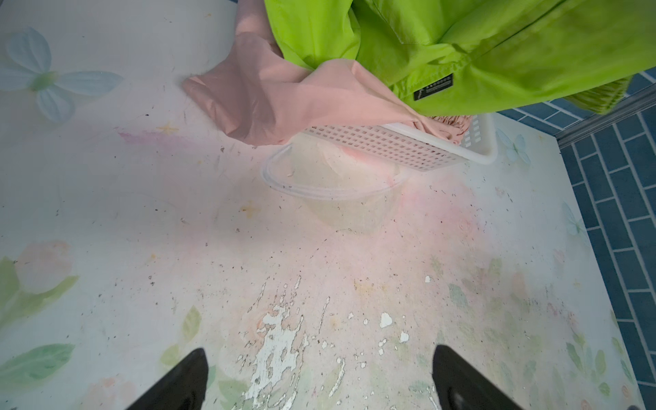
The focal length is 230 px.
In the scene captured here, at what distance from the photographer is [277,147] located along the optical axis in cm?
33.3

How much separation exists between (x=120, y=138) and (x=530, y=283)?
2.323 ft

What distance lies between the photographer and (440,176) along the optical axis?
17.47 inches

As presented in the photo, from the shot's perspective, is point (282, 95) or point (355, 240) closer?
point (282, 95)

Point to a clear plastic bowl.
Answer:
(337, 191)

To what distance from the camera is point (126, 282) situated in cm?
23.2

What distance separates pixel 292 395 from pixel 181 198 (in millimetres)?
247

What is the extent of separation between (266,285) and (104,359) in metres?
0.157

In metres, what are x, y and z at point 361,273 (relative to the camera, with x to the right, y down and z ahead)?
(0.060, 0.067, 0.327)

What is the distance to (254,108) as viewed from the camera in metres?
0.240

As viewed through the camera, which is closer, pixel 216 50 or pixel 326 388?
pixel 326 388

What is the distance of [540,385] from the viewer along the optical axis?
15.50 inches

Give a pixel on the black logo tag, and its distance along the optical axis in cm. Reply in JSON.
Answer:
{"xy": [434, 87], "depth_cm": 26.7}

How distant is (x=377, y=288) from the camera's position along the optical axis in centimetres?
33.1

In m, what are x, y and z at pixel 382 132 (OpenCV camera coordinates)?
(0.084, -0.113, 0.306)

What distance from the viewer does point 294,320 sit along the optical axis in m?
0.279

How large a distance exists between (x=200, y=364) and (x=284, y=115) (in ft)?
0.654

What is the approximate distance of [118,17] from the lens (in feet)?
1.003

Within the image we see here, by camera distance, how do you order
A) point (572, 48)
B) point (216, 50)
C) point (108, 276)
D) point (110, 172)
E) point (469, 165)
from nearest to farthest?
1. point (572, 48)
2. point (108, 276)
3. point (110, 172)
4. point (216, 50)
5. point (469, 165)
